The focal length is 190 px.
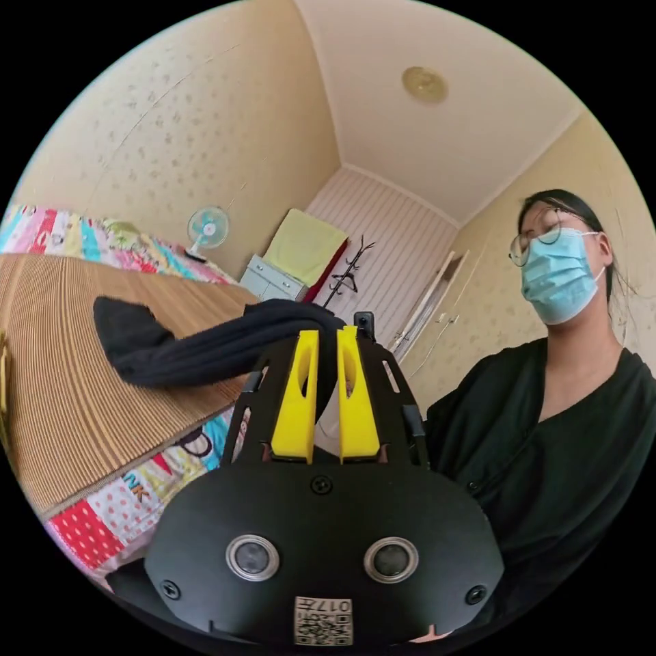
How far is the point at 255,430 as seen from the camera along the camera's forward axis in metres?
0.065

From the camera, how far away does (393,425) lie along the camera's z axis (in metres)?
0.069

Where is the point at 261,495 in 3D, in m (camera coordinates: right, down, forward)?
(-0.020, 0.045, 0.042)

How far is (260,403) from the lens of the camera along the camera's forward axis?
0.075 m

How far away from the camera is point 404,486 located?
4.5cm

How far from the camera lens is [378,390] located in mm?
82

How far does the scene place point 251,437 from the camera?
6.3cm

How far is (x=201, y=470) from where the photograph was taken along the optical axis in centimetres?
30.2

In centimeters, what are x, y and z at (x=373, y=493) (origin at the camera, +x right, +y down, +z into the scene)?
(1.2, 4.5, 4.4)

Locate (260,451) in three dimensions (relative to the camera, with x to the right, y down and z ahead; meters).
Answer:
(-0.025, 0.041, 0.059)

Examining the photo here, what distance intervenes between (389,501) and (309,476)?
0.080 feet

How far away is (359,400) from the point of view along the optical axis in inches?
3.10

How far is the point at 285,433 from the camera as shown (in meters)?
0.066
